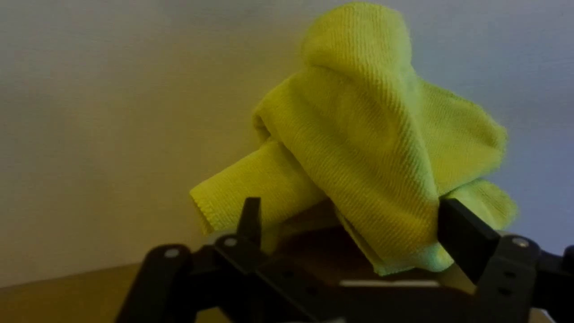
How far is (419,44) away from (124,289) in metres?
0.28

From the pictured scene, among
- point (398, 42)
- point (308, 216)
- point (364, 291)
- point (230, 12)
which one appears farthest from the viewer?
point (308, 216)

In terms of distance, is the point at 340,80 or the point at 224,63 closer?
the point at 340,80

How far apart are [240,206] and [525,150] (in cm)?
21.8

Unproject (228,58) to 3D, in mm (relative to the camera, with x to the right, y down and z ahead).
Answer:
(-40, -71, 222)

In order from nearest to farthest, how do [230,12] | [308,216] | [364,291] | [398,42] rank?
[364,291]
[398,42]
[230,12]
[308,216]

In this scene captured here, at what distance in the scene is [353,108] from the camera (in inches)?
6.39

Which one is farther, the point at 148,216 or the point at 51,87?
the point at 148,216

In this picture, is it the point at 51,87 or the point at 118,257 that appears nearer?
the point at 51,87

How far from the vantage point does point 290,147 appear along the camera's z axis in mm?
186

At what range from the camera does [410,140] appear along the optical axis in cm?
14.9

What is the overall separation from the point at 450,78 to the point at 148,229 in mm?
254

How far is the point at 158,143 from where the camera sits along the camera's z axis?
0.24 meters

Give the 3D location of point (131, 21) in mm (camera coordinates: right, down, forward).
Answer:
(-102, -92, 213)

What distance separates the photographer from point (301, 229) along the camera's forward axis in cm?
25.0

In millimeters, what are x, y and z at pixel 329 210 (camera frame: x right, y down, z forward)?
(30, 35, 243)

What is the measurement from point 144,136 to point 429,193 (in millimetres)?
193

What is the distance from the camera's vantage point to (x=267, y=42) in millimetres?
219

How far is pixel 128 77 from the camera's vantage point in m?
0.23

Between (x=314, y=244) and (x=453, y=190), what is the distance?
0.11 m

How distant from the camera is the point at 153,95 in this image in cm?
22.9

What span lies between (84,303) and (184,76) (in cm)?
18.9

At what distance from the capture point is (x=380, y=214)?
0.529ft
